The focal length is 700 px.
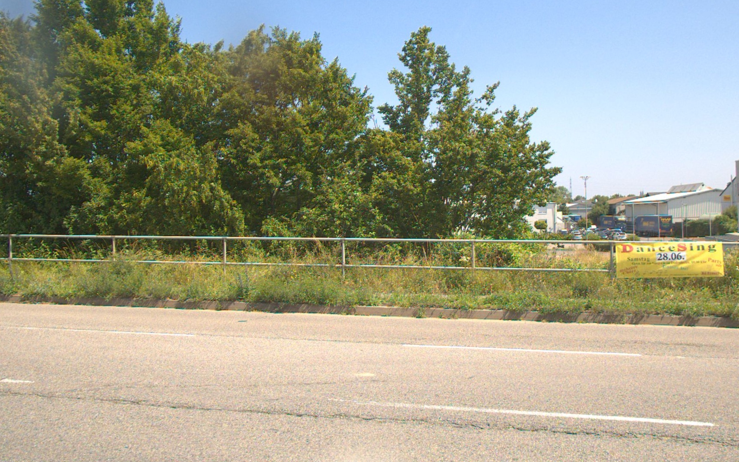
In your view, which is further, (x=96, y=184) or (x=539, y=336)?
(x=96, y=184)

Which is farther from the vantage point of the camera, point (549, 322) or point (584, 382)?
point (549, 322)

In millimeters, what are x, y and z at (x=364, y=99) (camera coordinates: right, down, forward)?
(-150, -3807, 21071)

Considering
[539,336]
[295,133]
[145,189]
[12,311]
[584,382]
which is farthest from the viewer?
[145,189]

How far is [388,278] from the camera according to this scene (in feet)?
52.8

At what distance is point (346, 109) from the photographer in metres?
19.7

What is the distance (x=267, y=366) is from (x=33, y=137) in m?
13.6

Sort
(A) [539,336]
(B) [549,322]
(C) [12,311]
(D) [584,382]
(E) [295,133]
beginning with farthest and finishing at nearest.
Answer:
(E) [295,133] → (C) [12,311] → (B) [549,322] → (A) [539,336] → (D) [584,382]

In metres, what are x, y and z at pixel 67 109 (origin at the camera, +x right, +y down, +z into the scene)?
(-8.33, -3.21, 19.39)

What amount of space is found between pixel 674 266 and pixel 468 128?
6606 mm

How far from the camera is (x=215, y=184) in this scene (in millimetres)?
18762

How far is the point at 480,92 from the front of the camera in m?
20.6

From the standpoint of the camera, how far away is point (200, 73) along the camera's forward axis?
23.2 m

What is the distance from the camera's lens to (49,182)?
1971 centimetres

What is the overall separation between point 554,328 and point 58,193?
13.9 metres

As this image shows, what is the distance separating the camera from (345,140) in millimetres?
19726

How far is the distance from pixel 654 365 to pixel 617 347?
4.17 ft

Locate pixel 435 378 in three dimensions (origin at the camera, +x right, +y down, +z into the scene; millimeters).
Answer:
(671, 1424, 7083)

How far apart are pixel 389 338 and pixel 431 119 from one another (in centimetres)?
1051

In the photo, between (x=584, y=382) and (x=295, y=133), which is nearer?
(x=584, y=382)

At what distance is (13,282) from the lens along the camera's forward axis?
49.5 feet

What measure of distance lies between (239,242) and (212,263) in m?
1.96

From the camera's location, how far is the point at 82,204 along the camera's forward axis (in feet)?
67.9
